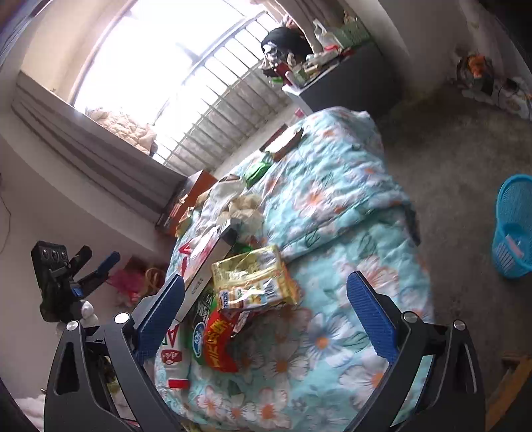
Query: Does the width of the yellow snack packet exceed 7 centimeters?
Result: yes
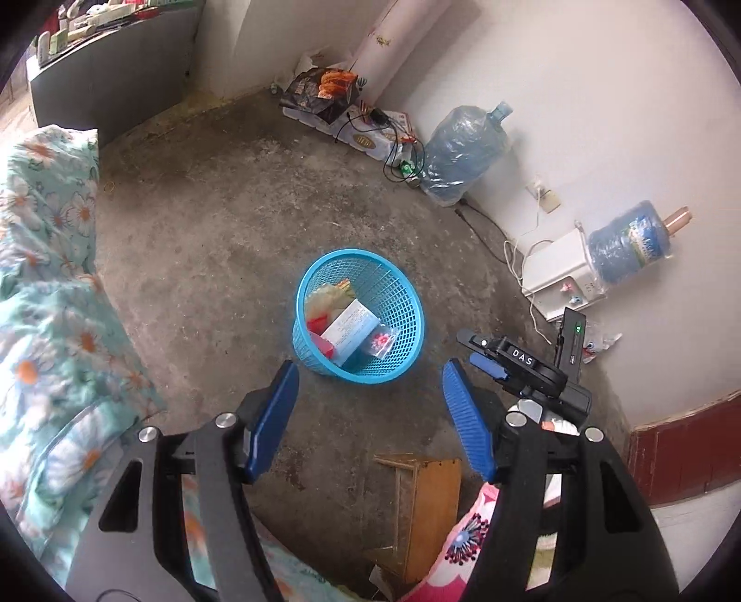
Query: Does the width of the white-blue box exceed 11 centimeters?
Result: no
